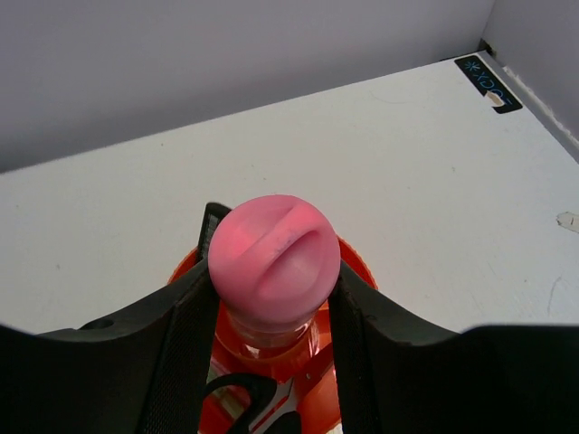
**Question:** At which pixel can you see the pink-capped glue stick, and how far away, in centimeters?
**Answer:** (275, 258), 10.6 centimeters

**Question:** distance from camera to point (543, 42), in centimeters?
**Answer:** 42.7 centimeters

